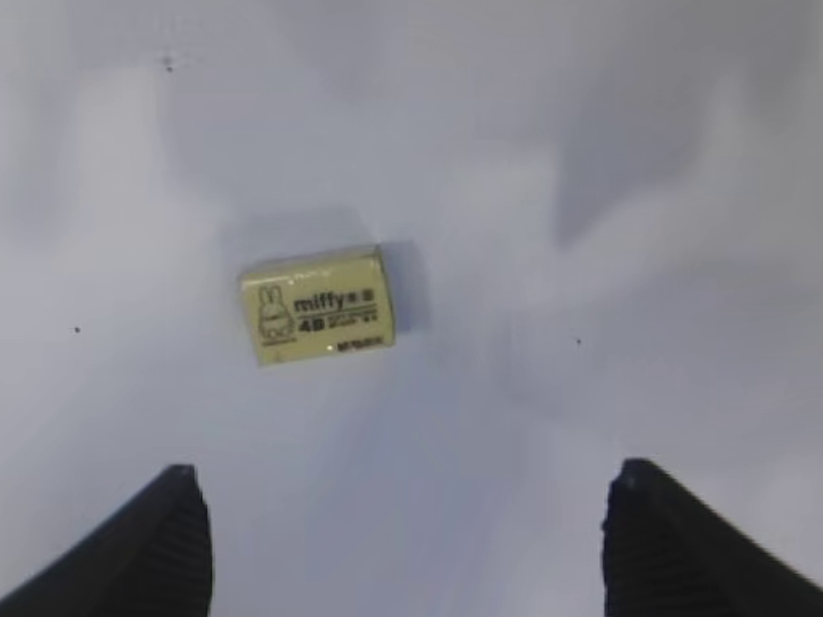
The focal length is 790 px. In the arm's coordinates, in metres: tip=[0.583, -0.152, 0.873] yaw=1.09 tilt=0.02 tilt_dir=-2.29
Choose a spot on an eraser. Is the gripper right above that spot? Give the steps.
Eraser: pixel (319, 306)
Going straight down, the gripper lands at: (404, 300)
Offset right in the picture ≈ -0.018 m
Offset up in the picture ≈ 0.003 m
Picture right, in the arm's axes = (cos(yaw), sin(yaw)) = (cos(1.09), sin(1.09)) = (0.462, 0.887)
Picture up, in the arm's axes = (-sin(yaw), cos(yaw)) = (-0.887, 0.462)
Move = offset right · picture right + offset up · picture up = -0.018 · (0.462, 0.887) + 0.003 · (-0.887, 0.462) = (-0.011, -0.015) m
Goal = tip + move = (0.583, -0.152) + (-0.011, -0.015) = (0.572, -0.167) m
Distance to move = √((-0.011)² + (-0.015)²) = 0.019 m
Lined up (within 0.02 m)? 0.019 < 0.02, so yes
